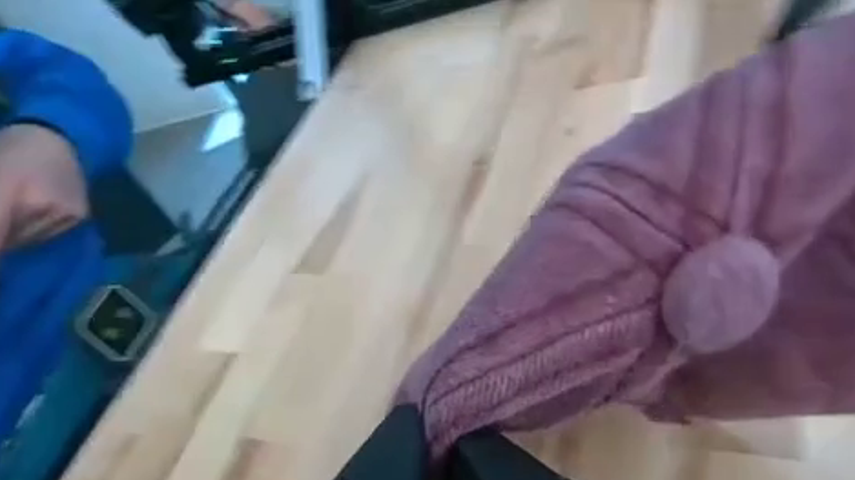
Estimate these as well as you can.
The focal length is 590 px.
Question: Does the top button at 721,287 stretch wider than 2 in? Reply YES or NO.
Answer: NO

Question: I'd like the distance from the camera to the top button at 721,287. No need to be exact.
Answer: 3 in

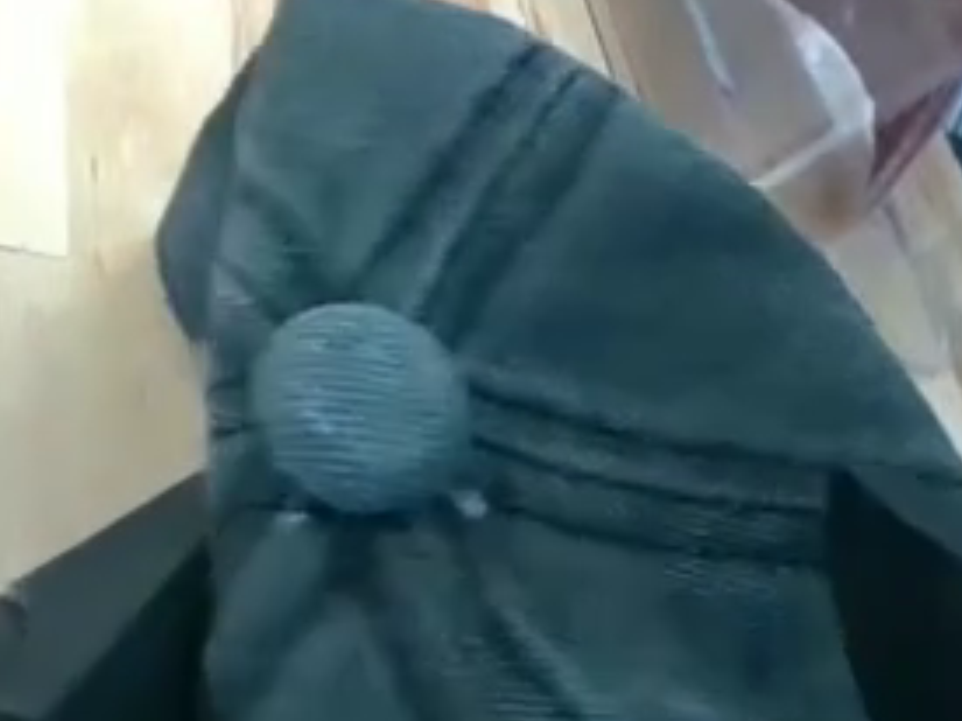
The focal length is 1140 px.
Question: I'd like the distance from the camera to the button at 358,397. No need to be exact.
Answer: 3 in

